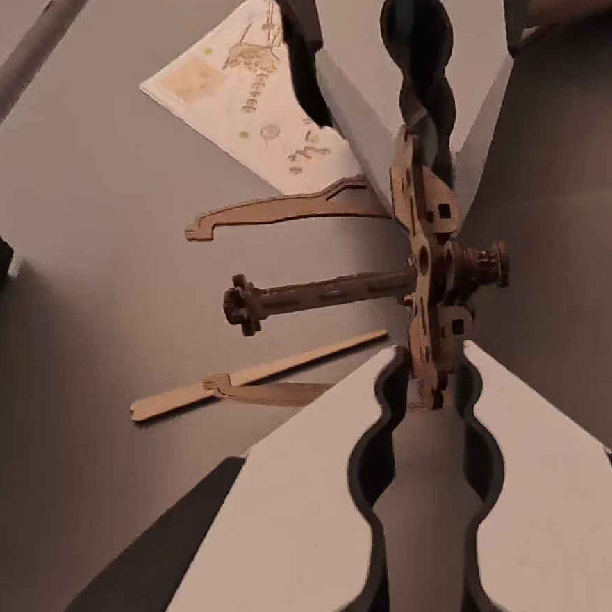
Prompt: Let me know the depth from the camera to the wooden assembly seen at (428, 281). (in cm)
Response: Looking through the camera, the wooden assembly seen at (428, 281) is about 14.4 cm away.

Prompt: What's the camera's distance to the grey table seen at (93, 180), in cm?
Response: The grey table seen at (93, 180) is at a depth of 32.7 cm.

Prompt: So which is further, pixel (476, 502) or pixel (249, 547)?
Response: Given pixel (476, 502) and pixel (249, 547), the farther one from the lens is pixel (476, 502).

